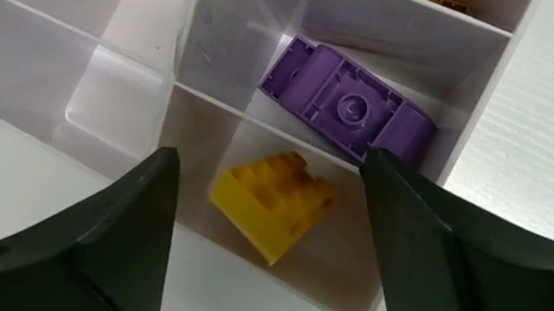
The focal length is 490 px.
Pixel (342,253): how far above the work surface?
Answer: About 0 centimeters.
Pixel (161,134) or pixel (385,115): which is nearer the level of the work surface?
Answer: Pixel (385,115).
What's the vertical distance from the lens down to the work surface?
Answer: About 25 centimeters.
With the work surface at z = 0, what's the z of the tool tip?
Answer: About 10 centimeters.
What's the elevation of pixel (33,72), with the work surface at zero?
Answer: About 4 centimeters.
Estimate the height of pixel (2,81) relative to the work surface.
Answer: About 5 centimeters.
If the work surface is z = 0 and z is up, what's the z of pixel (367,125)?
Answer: About 5 centimeters.
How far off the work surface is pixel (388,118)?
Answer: About 5 centimeters.
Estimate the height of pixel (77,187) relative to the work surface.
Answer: About 0 centimeters.
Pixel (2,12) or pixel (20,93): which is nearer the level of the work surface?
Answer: Pixel (20,93).
